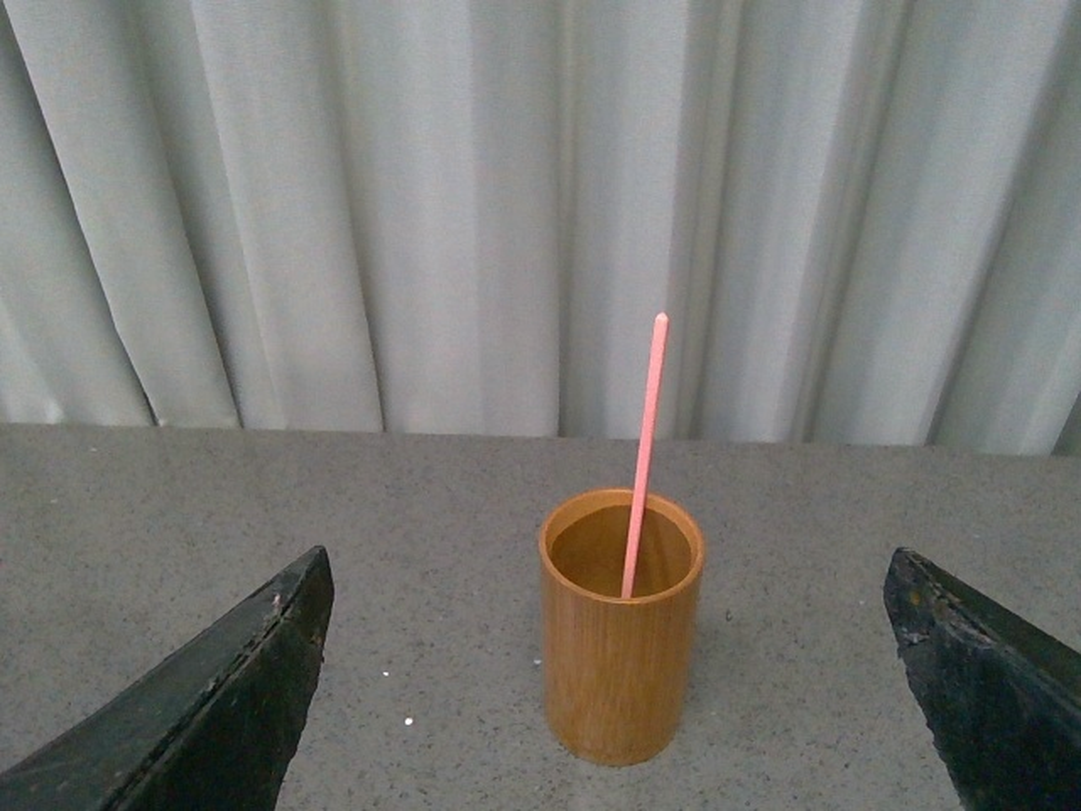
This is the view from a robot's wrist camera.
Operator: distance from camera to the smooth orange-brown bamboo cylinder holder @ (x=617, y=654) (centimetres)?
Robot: 31.4 centimetres.
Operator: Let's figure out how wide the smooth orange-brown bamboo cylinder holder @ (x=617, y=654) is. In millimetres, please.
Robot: About 72 millimetres, judging by the image.
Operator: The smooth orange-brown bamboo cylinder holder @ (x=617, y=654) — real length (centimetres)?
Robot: I'd guess 14.8 centimetres.
